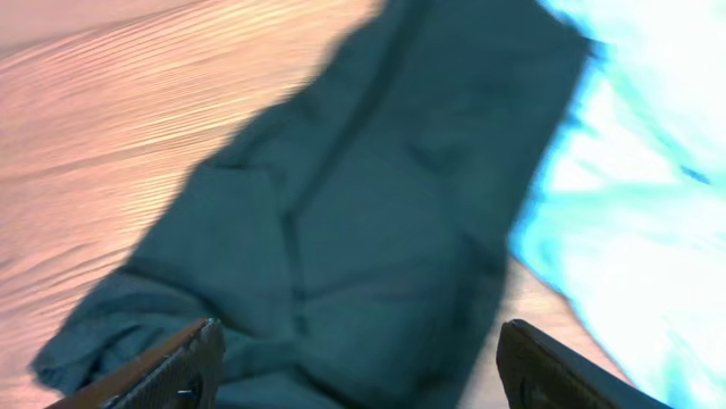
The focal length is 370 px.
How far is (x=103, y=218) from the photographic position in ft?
1.237

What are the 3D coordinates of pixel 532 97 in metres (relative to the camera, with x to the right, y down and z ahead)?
(0.152, -0.093, 0.322)

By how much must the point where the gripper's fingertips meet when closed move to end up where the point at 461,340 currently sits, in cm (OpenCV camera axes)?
(8.4, 7.8, 20.8)

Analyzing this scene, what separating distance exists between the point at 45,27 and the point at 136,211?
26.0cm

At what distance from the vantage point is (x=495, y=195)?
31.5 centimetres

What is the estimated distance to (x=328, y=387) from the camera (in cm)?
31.1

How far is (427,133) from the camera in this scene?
341 mm

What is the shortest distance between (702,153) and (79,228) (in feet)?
1.911

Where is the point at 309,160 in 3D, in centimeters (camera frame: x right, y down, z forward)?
(-4.9, -4.1, 35.5)

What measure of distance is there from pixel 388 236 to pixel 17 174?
416 millimetres

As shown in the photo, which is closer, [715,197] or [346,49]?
[715,197]

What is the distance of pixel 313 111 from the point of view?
1.184 feet

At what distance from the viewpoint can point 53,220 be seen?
0.385 m

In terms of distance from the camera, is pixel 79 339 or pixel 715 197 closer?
pixel 715 197

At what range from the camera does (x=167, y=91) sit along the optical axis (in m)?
0.397

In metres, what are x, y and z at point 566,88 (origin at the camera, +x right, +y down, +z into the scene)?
(0.178, -0.099, 0.314)

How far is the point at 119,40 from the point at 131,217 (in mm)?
214

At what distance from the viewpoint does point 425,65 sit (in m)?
0.353

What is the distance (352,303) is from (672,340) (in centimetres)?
24.2

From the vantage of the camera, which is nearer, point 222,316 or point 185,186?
point 222,316

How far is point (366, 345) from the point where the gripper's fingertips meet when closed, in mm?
235

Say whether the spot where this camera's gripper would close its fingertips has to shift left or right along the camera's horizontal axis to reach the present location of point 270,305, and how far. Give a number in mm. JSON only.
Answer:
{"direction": "left", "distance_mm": 81}

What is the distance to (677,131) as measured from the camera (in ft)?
1.007

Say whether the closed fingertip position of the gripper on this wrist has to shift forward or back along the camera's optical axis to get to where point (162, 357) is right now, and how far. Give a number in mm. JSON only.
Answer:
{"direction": "back", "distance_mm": 25}

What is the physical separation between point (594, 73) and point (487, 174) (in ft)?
0.423
